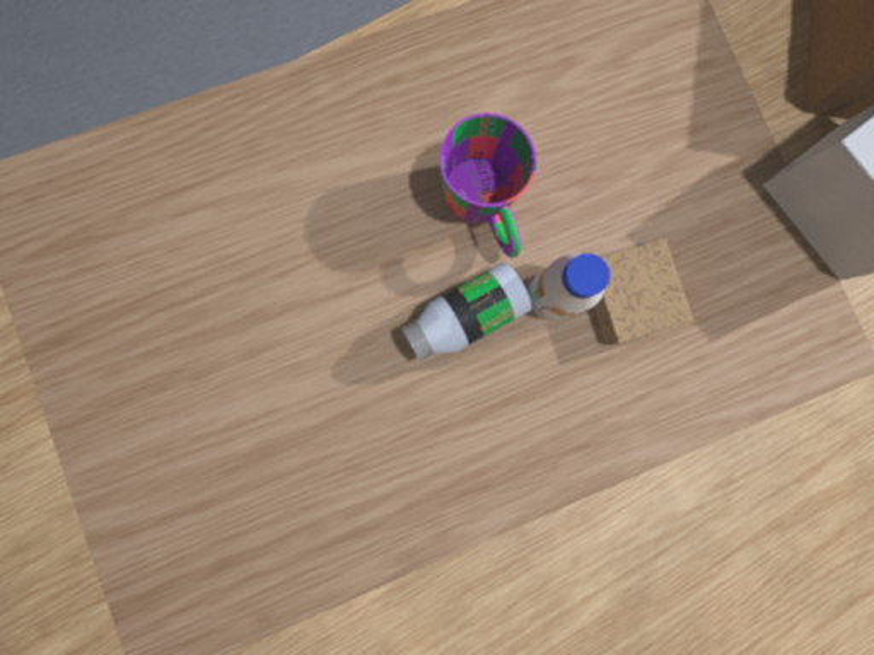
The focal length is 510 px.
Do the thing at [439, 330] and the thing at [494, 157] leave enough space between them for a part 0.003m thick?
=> yep
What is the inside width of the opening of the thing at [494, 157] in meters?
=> 0.069
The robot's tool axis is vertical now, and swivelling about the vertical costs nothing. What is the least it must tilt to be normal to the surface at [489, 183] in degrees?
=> 0
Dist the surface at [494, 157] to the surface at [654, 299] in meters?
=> 0.178
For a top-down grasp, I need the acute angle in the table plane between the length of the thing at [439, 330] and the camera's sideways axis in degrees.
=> 29
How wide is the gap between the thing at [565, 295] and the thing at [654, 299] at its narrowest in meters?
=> 0.009
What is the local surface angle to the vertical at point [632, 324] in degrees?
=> 90
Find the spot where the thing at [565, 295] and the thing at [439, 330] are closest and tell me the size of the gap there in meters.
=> 0.008
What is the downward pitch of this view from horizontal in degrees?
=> 84
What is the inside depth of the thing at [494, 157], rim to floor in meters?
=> 0.062
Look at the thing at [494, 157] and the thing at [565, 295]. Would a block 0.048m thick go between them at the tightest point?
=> nope
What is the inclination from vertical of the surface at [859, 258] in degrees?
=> 0
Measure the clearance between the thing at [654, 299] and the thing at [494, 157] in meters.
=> 0.061
